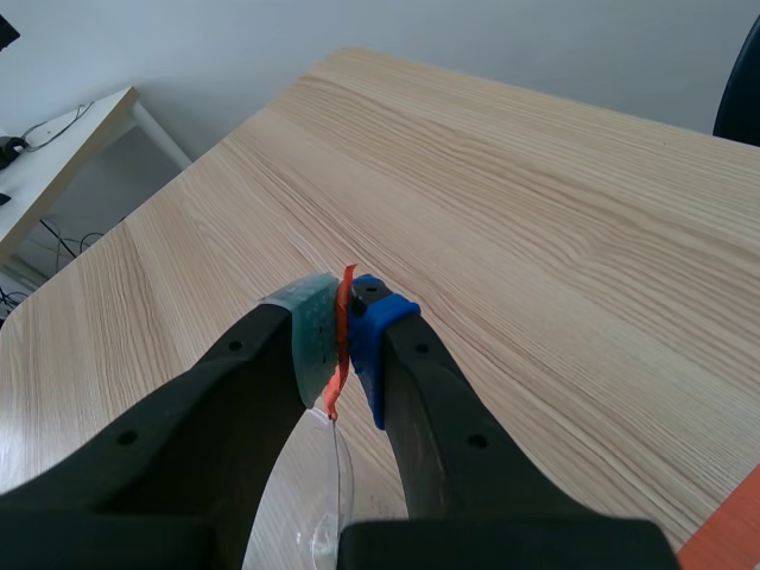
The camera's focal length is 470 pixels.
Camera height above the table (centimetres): 26.2
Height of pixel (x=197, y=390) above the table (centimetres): 21.0
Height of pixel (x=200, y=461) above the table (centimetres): 20.5
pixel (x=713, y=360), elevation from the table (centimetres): 0.0
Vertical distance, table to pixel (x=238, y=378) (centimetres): 20.3
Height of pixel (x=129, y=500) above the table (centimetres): 21.8
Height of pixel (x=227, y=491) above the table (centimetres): 19.5
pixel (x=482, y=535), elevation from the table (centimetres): 21.2
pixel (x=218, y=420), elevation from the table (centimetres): 20.5
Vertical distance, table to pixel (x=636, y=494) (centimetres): 0.0
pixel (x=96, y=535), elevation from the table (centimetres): 22.6
